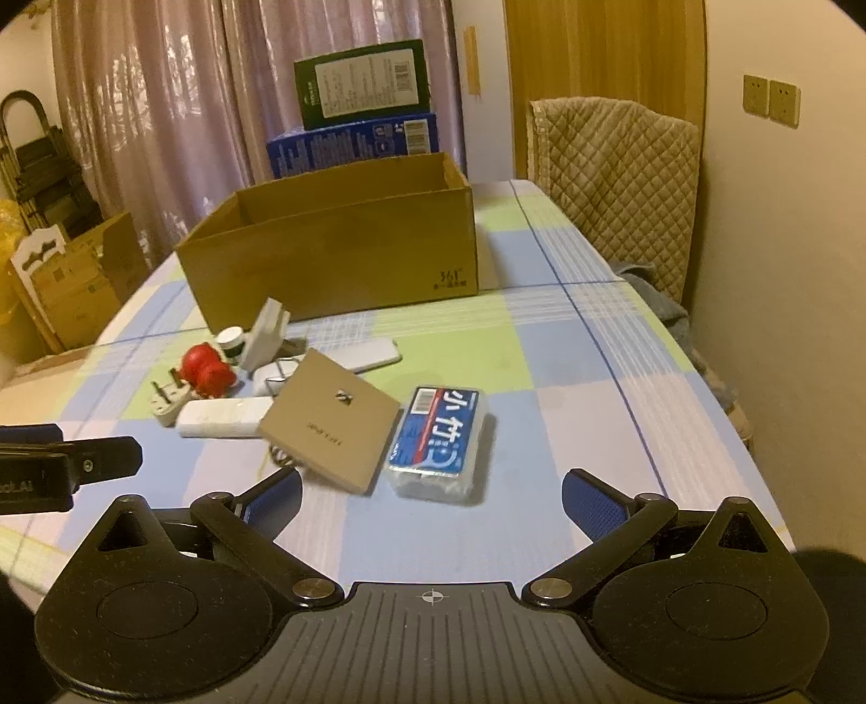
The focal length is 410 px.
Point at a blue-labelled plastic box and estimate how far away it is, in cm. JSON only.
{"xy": [438, 438], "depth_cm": 26.5}
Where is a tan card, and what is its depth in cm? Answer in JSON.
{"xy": [330, 422], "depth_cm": 28.2}
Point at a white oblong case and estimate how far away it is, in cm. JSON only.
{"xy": [224, 417], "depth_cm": 32.4}
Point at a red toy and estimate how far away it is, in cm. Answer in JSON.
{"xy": [208, 371], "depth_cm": 34.9}
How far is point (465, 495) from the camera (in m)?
0.259
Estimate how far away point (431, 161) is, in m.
0.534
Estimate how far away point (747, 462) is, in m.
0.241
